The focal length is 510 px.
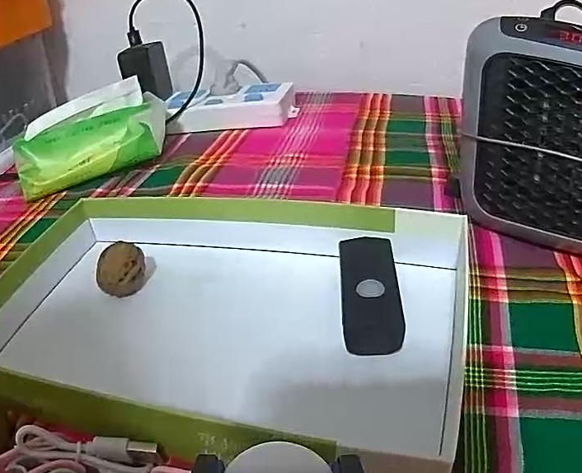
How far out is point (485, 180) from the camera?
0.279 meters

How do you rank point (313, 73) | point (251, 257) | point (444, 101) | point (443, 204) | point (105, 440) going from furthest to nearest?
point (313, 73) > point (444, 101) > point (443, 204) > point (251, 257) > point (105, 440)

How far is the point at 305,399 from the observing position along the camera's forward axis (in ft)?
0.675

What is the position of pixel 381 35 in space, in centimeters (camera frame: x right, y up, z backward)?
(10.3, 23.6, -55.0)

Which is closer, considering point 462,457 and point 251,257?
point 462,457

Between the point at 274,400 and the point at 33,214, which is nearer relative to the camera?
the point at 274,400

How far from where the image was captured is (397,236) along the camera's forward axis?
0.268 m

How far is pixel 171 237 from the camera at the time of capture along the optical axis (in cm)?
31.3

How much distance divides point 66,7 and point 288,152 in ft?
1.493

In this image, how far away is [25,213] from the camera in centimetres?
40.2

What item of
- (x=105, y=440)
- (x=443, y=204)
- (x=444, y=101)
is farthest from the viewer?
(x=444, y=101)

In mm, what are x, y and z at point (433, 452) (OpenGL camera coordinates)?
(56, -81, -176)

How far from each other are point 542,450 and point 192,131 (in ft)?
1.412

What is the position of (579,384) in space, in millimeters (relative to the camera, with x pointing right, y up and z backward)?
(132, -60, -196)

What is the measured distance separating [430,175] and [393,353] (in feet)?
0.625

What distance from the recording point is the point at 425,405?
7.72 inches

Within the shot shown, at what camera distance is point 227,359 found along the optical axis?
23.0cm

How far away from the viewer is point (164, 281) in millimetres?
286

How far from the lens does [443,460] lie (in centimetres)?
13.7

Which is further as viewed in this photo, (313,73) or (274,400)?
(313,73)

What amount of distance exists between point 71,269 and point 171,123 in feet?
0.776

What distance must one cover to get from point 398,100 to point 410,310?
1.151 ft

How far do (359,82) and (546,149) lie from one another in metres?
0.369
